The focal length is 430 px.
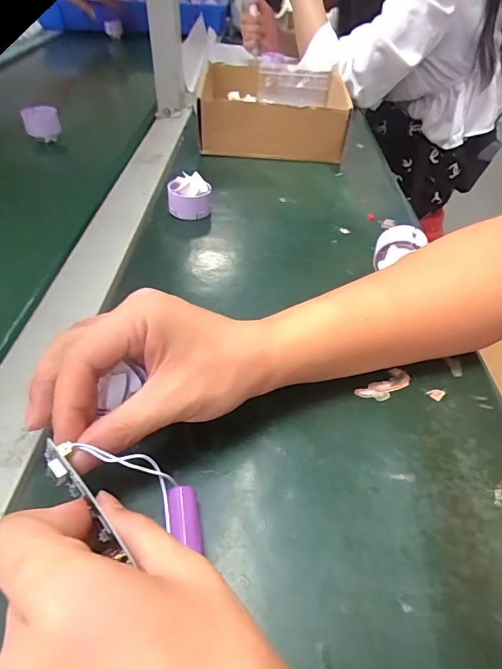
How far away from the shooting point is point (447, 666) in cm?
18.9

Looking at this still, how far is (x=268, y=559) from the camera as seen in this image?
21.6 cm

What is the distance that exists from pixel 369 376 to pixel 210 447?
0.12 m

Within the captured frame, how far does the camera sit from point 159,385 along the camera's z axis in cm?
22.4

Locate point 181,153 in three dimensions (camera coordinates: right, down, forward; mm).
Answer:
(-92, -242, 577)

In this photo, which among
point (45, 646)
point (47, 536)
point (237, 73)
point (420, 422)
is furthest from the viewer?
point (237, 73)

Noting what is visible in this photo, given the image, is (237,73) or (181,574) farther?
(237,73)

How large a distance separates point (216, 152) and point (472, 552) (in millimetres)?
526

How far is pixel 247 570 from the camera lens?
0.693ft

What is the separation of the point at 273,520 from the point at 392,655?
7.8 cm

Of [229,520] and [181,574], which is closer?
[181,574]

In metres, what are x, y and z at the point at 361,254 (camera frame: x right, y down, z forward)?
(0.110, -0.079, 0.427)

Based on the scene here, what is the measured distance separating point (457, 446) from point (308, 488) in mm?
102

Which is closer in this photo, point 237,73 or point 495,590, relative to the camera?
point 495,590

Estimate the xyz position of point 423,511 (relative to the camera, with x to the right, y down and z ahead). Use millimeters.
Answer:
(95, 97, 238)

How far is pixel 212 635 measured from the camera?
137 mm

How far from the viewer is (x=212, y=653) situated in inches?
5.25

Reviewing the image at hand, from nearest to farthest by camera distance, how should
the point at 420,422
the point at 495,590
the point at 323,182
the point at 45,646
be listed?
the point at 45,646 < the point at 495,590 < the point at 420,422 < the point at 323,182

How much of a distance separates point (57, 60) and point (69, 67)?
37 millimetres

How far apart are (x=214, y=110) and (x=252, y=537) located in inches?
19.44

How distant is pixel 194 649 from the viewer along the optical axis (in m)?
0.13

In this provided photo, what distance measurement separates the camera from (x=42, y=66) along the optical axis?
101.5 cm

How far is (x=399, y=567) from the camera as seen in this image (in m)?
0.22
